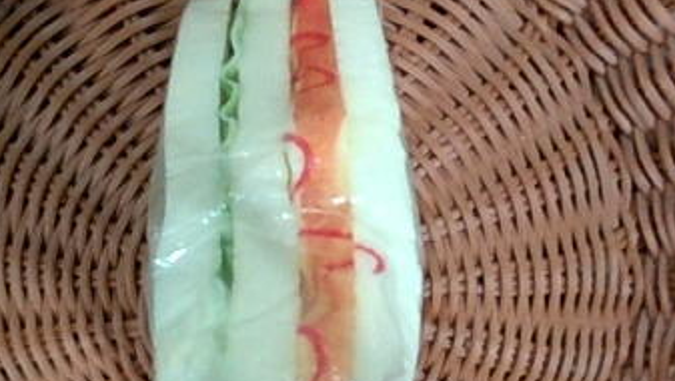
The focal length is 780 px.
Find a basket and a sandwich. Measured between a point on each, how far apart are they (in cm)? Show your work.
Basket: pixel (603, 207), depth: about 22.5 cm
Sandwich: pixel (285, 287), depth: about 13.7 cm
Gap across the image: about 8.6 cm
Depth gap = 22.5 - 13.7 = 8.8 cm
Total distance = sqrt(gap across the image^2 + depth gap^2) = sqrt(8.6^2 + 8.8^2) = 12.3 cm
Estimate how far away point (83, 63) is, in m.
0.215
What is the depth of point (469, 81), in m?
0.216
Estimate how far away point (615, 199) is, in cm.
22.5
